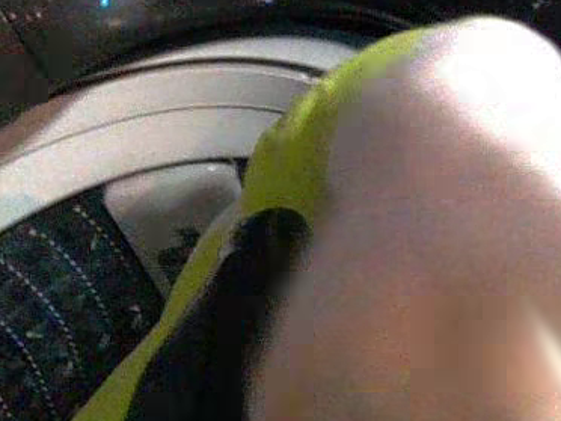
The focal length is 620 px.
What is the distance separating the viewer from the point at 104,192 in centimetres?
46.8

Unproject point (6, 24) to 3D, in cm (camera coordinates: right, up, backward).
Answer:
(-13.3, 9.0, -30.1)

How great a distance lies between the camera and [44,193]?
1.395 ft

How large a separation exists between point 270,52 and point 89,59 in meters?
0.100

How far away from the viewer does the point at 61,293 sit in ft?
1.648

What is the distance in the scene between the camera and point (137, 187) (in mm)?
469

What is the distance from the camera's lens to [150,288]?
54.5 centimetres

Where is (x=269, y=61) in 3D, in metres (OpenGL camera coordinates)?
(-0.007, 0.089, -0.364)

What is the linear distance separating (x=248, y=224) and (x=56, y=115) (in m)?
0.327

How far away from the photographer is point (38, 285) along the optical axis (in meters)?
0.487

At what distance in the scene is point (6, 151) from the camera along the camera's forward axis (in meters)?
0.370

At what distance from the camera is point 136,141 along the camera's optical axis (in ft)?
1.379

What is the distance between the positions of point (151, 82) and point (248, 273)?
325 mm

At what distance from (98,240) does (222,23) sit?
22.4 cm

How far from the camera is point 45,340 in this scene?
20.47 inches

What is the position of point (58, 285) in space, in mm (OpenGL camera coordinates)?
(-174, -58, -497)

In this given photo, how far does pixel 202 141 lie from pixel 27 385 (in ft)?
0.889

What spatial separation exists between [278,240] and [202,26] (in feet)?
0.958
